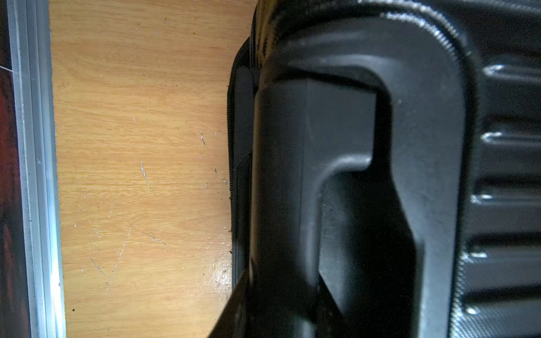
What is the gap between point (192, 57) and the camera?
24.5 centimetres

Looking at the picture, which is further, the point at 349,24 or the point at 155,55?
the point at 155,55

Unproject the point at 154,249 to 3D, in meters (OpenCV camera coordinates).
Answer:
(-0.157, 0.101, 0.250)

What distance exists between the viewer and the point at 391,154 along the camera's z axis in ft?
0.224

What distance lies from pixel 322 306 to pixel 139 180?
25.7 cm

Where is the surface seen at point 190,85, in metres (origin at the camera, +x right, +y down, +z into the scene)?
(-0.108, -0.102, 0.246)

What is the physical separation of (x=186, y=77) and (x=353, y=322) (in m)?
0.285

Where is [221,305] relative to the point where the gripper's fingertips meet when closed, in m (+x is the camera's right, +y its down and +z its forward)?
(-0.072, 0.131, 0.171)

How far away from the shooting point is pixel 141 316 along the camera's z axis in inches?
9.95

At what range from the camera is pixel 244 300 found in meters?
0.074

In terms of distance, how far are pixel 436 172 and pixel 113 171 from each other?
31.3 cm

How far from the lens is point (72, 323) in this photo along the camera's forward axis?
0.242m

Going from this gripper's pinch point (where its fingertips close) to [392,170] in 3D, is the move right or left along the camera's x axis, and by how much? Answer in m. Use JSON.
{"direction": "right", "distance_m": 0.044}

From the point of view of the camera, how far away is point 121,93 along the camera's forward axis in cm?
23.6

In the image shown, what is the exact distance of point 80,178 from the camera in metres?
0.234

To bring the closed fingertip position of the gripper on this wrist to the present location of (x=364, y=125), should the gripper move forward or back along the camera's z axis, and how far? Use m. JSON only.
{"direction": "back", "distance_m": 0.029}

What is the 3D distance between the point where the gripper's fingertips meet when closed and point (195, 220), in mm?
192

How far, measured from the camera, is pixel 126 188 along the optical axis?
0.242 meters

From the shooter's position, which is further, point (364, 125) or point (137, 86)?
point (137, 86)

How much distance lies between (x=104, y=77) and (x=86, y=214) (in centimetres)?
16.1

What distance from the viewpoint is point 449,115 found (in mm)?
68

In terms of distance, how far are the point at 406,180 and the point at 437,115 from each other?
0.94 inches

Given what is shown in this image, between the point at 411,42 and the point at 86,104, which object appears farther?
the point at 86,104

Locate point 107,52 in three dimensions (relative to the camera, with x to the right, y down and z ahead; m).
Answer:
(-0.203, -0.134, 0.232)

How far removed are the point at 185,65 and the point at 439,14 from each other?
0.846ft
